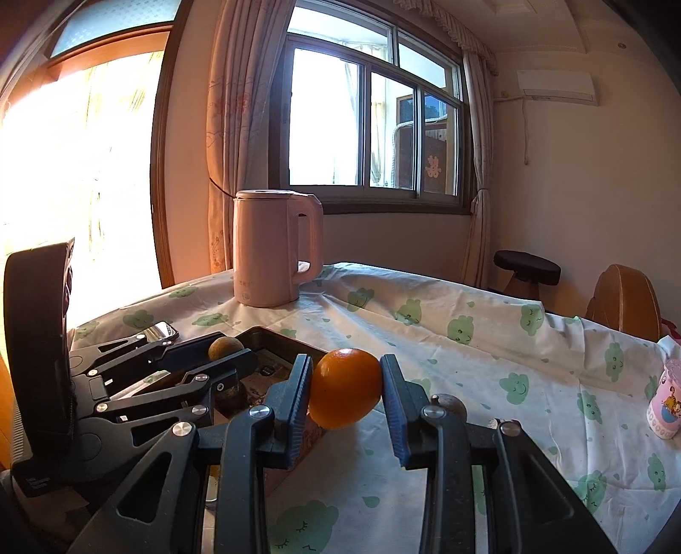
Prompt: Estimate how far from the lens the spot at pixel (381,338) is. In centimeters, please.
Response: 38.1

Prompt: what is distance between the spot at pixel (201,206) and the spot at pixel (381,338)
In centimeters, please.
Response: 96.9

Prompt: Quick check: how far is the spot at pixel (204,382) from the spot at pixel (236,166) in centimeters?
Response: 102.0

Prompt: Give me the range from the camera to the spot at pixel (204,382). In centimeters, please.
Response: 12.0

